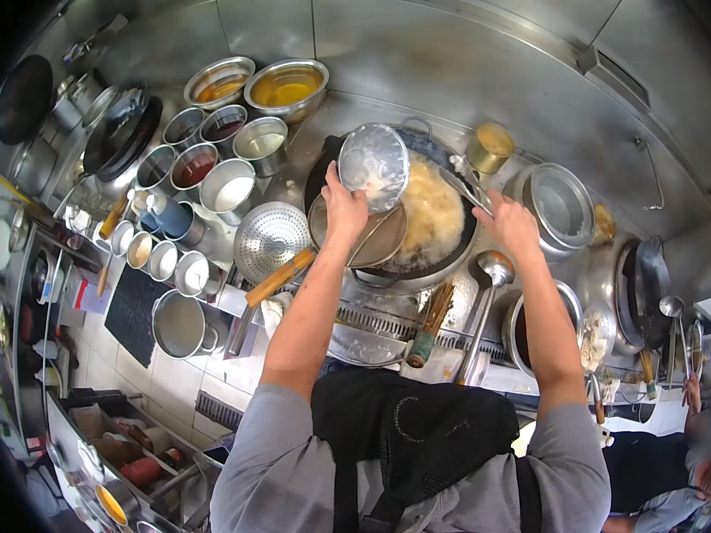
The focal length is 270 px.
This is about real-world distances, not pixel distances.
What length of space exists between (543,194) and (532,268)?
25.26 inches

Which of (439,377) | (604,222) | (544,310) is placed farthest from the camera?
(604,222)

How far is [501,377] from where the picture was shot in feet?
2.226

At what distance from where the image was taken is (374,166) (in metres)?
0.569

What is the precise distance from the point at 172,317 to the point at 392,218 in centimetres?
86.6

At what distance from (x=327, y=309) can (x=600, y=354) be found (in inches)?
38.78

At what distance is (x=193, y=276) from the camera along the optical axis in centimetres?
69.2

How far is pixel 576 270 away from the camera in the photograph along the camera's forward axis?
829 mm

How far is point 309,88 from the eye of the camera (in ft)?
2.672

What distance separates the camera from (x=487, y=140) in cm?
80.2

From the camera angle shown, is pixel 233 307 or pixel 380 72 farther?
pixel 380 72

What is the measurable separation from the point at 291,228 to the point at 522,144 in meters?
0.927

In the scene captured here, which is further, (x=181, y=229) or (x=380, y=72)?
(x=380, y=72)

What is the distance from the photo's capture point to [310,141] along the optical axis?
94.4cm

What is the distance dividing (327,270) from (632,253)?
1.192m

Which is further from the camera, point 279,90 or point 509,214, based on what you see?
point 279,90

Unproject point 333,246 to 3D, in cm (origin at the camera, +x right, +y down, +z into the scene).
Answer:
(-3.4, -3.1, 41.4)

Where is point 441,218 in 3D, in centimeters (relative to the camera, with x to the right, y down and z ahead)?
(22.5, -12.7, 68.6)

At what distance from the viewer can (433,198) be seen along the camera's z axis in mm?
702

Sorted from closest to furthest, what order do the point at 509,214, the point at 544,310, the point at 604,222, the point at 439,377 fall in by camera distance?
1. the point at 544,310
2. the point at 509,214
3. the point at 439,377
4. the point at 604,222

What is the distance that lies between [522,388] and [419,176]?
0.703 m

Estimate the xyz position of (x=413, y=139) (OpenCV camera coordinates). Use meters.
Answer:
(0.159, -0.364, 0.710)

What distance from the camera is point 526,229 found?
0.380 metres
